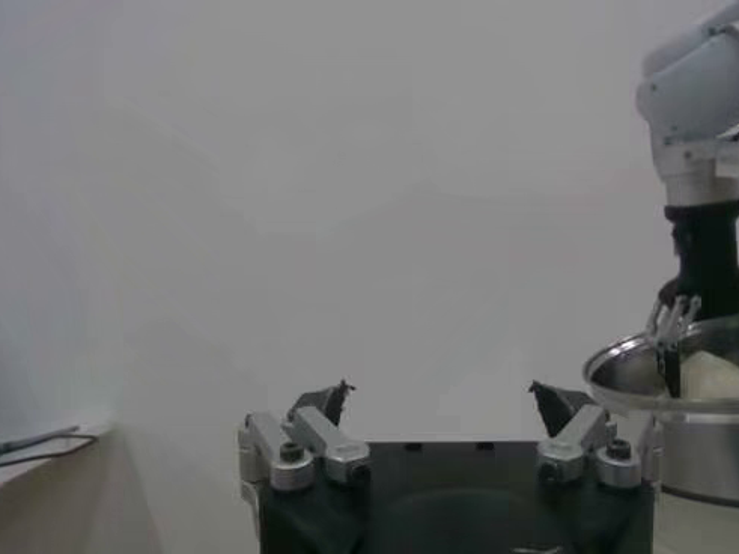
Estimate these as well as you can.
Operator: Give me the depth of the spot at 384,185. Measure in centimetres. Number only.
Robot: 69.5
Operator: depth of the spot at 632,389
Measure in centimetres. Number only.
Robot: 47.5
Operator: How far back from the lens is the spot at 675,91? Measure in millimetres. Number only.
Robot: 377
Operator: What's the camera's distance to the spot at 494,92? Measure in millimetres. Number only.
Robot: 662
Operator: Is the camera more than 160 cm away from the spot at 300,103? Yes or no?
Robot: No.
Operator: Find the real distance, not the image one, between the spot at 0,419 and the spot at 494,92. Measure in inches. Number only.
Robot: 35.3
